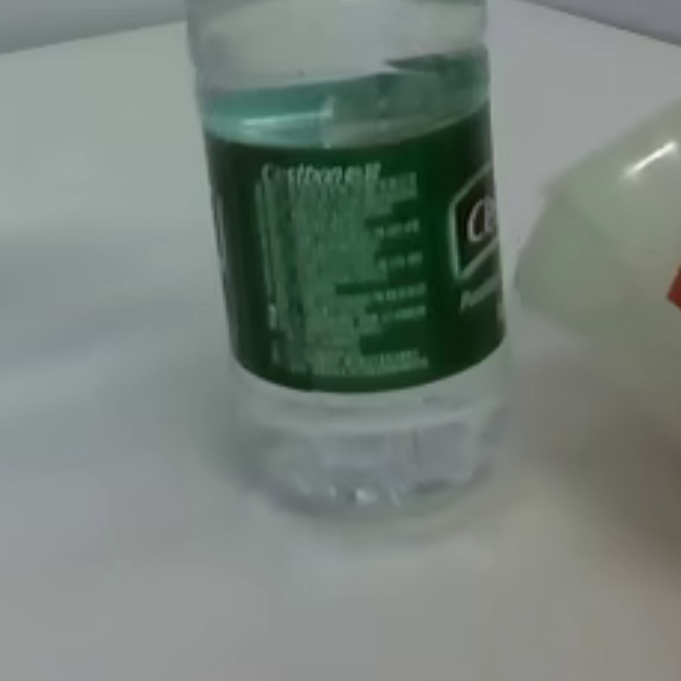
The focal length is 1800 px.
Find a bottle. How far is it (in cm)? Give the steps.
Location: (340, 13)
Edge pixels: (210, 153), (489, 135)
Apparent span = √((489 - 210)² + (153 - 135)²) = 280 px
Real span ≈ 5.6 cm
Depth = focal length × real span / apparent span = 1800 × 5.6 / 280 = 36.0 cm
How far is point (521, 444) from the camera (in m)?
0.406
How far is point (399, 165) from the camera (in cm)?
35.2
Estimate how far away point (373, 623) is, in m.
0.343
